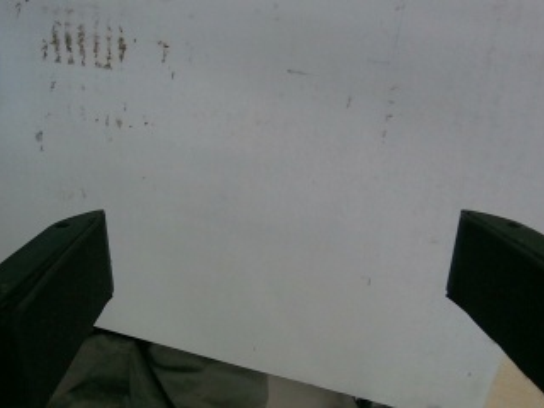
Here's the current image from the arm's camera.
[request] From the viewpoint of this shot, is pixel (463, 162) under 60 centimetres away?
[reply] Yes.
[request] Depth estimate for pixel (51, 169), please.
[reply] 29.4 centimetres.
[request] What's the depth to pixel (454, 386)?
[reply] 28.5 centimetres.
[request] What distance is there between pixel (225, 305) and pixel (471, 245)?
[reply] 23.5 centimetres.
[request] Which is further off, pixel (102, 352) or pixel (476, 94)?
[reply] Pixel (102, 352).
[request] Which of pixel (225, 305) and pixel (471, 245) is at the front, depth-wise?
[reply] Pixel (471, 245).
